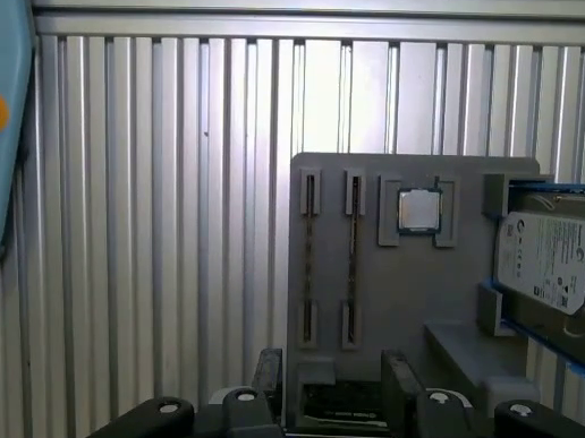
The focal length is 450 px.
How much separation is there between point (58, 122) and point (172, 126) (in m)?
0.098

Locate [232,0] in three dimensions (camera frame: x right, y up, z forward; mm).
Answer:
(-49, 179, 367)

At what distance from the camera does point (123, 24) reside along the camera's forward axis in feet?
1.228

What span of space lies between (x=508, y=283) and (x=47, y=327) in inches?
15.52

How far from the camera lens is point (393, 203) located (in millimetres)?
362

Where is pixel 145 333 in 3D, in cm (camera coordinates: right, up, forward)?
(-12.9, -10.1, 39.5)

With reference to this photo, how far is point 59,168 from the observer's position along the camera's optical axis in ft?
1.264

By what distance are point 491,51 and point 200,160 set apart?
0.260m

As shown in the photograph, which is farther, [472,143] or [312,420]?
[472,143]

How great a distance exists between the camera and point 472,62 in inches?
14.42

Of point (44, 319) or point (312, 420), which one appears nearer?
point (312, 420)

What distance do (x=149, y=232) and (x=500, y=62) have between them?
0.327m

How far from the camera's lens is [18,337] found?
1.308 feet

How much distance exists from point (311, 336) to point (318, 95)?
19.9cm

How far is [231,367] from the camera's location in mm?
392

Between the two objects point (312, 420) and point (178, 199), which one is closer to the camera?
point (312, 420)

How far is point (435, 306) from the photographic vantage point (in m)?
0.375

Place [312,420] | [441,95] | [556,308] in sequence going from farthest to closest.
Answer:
1. [441,95]
2. [312,420]
3. [556,308]

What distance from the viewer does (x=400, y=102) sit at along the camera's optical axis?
14.61 inches

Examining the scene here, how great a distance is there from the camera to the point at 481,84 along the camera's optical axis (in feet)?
1.205

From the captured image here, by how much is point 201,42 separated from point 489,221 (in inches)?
11.13

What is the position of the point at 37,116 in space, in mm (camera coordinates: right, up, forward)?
(-216, 88, 382)

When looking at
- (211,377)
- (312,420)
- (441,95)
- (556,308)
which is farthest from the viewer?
(211,377)
